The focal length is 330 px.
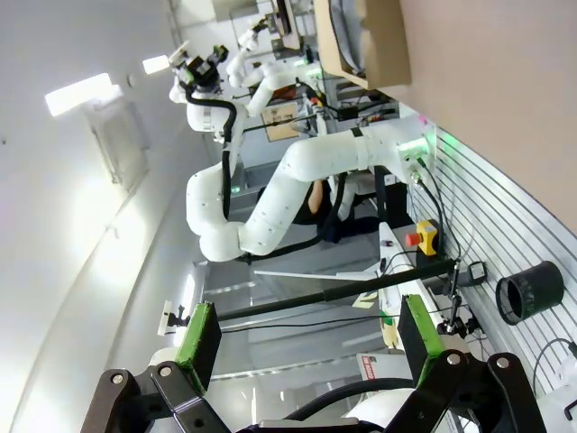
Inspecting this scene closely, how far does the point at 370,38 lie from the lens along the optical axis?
481mm

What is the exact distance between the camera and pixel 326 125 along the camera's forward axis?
2.49 metres

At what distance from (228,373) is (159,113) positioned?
3135 millimetres

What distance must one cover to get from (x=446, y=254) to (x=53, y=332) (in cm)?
203.4

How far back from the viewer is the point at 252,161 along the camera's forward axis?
5.26 meters

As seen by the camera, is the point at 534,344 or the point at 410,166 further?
the point at 410,166

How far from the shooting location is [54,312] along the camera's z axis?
5.162ft

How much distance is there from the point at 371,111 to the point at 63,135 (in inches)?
93.36

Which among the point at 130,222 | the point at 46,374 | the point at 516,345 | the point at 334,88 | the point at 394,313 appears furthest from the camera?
the point at 130,222

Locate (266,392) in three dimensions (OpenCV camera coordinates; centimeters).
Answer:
(-20.2, 158.3, 278.6)

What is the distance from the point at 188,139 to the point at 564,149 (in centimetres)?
501.0

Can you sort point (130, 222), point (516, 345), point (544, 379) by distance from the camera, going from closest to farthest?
point (544, 379) < point (516, 345) < point (130, 222)

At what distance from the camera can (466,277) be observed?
0.70 m

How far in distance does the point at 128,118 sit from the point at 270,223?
281.1 centimetres

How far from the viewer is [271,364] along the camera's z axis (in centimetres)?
305.5

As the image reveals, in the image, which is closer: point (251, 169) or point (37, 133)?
point (37, 133)

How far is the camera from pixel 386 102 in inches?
96.94

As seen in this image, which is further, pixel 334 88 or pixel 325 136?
pixel 334 88

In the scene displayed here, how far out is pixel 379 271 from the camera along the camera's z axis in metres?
1.22

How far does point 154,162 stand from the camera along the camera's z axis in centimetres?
340.9

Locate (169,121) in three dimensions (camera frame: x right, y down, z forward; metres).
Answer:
(-1.584, -1.364, 4.071)

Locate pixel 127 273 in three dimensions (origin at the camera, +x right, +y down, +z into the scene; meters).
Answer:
(-1.334, 0.421, 2.489)

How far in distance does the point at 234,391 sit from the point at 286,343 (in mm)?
751
